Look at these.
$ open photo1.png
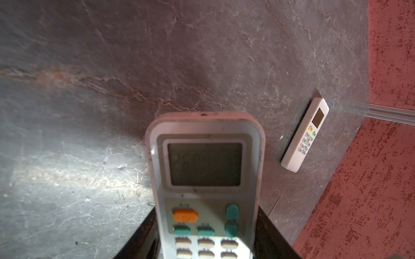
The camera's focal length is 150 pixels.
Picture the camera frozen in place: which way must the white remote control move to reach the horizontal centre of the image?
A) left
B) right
A
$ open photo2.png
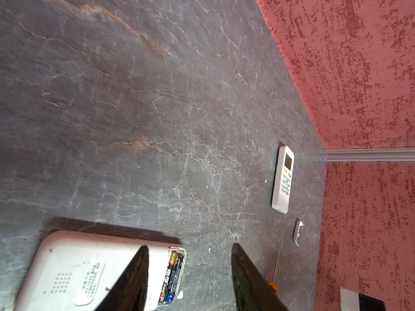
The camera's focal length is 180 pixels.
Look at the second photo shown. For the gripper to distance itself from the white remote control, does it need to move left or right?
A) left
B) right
A
